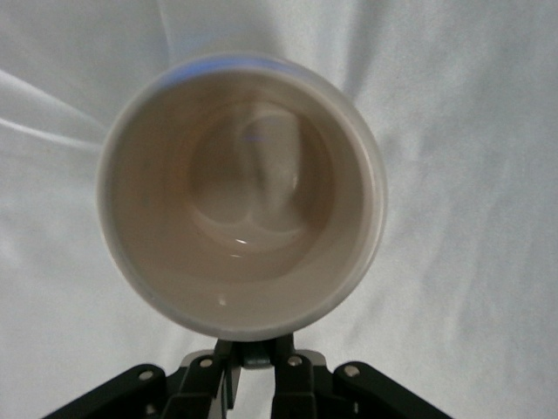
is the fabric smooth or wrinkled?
It's wrinkled.
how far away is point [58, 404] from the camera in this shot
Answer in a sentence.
From the lens, point [58, 404] is about 0.221 meters away.
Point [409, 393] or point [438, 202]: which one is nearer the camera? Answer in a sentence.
Comparing point [409, 393] and point [438, 202], the smaller distance from the camera belongs to point [409, 393].
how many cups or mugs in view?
There is one.
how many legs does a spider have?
A spider has eight legs.
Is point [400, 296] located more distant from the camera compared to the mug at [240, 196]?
yes
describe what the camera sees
A round, pale cup-like container seen from above sits on shiny white wrinkled fabric, with a black gripper at the bottom edge.
